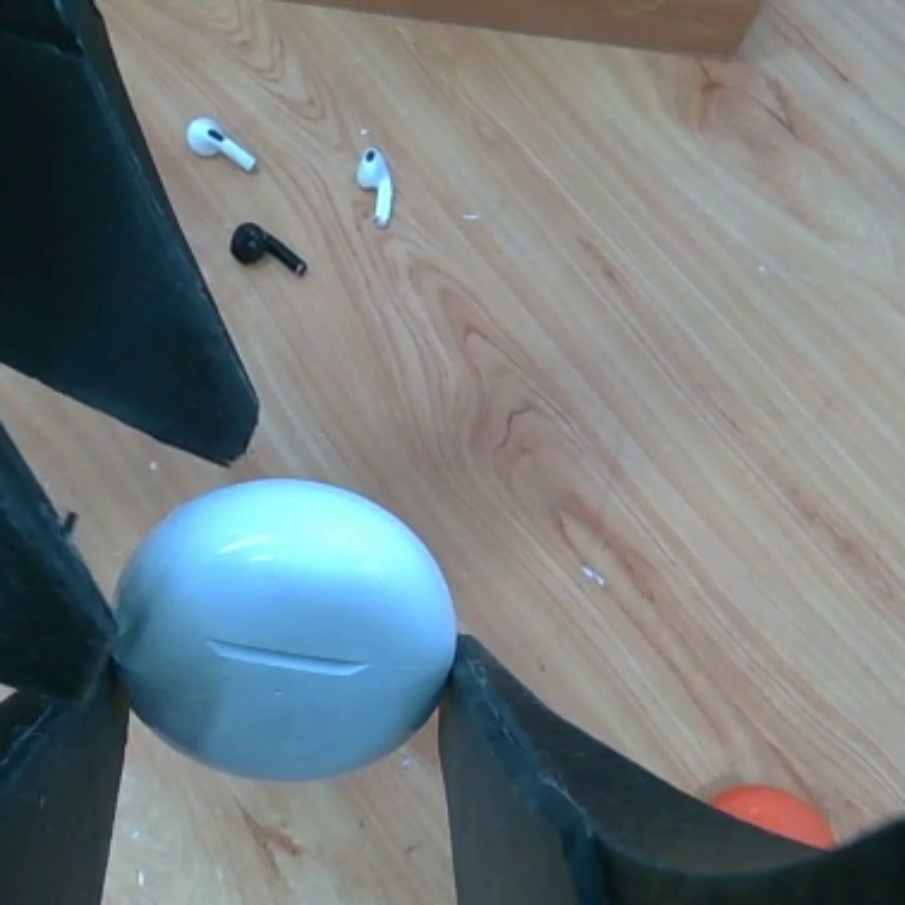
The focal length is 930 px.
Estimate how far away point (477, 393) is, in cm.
36.9
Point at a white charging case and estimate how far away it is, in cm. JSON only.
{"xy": [288, 628], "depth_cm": 11.9}
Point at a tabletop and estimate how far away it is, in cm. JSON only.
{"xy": [695, 374], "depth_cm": 37.5}
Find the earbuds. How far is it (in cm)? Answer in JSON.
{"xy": [372, 183], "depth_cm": 39.9}
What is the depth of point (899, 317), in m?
0.39
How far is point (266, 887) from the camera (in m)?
0.30
